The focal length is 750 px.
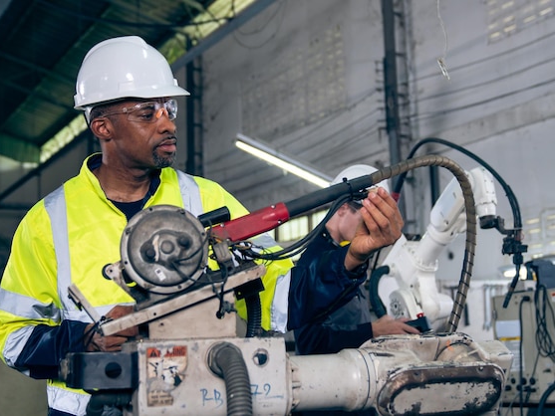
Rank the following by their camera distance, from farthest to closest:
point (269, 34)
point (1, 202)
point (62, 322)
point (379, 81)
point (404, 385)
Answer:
point (1, 202)
point (269, 34)
point (379, 81)
point (62, 322)
point (404, 385)

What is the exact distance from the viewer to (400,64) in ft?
18.8

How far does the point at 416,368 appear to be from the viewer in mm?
1227

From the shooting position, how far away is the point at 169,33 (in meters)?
8.90

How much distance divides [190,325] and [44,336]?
484 millimetres

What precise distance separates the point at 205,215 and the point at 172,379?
1.06 ft

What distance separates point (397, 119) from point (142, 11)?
3.87m

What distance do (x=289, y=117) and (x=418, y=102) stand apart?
1741mm

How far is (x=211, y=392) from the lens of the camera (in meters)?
1.13

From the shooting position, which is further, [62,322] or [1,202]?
[1,202]

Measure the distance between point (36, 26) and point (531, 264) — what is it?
288 inches

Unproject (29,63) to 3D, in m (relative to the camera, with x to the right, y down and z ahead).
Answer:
(-3.29, -1.92, 9.97)

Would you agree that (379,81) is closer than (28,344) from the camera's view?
No

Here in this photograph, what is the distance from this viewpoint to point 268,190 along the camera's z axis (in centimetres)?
730

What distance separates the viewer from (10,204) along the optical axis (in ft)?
41.3

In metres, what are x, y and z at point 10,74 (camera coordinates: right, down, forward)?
(-3.76, -1.89, 10.58)

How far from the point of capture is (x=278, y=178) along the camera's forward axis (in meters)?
7.13

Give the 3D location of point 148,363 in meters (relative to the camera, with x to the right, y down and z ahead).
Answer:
(-0.19, 0.23, 1.11)

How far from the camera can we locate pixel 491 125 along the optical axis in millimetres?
4865

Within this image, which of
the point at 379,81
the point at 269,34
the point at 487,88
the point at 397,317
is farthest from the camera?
the point at 269,34

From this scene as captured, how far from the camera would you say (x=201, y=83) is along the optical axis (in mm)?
8751

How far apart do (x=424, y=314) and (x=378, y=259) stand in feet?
1.63

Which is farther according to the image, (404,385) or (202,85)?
(202,85)
